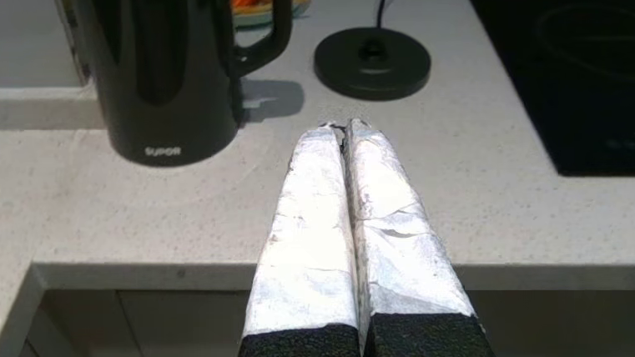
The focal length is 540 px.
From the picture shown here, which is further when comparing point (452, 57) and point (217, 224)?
point (452, 57)

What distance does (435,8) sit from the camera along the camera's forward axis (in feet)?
2.505

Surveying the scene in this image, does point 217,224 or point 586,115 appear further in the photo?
point 586,115

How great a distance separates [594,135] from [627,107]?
74mm

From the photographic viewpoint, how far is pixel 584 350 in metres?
0.594

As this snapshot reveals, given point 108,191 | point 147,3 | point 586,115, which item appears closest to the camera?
point 147,3

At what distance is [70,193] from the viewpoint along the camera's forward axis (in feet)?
1.625

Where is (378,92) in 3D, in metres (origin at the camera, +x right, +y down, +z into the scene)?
(0.067, -0.097, 0.607)

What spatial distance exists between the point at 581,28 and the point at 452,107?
268 millimetres

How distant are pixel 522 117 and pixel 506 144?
0.176ft

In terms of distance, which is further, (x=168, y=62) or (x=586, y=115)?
(x=586, y=115)

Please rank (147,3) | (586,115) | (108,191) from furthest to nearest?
(586,115) → (108,191) → (147,3)

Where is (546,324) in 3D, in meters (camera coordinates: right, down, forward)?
(0.228, 0.146, 0.549)

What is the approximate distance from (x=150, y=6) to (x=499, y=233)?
353 mm

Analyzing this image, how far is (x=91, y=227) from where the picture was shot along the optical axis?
0.468m

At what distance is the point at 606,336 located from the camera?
573 mm

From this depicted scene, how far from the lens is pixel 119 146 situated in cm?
52.1

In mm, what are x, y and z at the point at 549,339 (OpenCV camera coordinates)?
(241, 168, 573)

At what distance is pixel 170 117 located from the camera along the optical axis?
49.0 cm

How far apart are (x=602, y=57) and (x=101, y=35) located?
0.590 metres

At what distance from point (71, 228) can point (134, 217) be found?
0.055m

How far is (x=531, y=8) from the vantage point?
2.510ft

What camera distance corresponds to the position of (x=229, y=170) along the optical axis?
20.72 inches
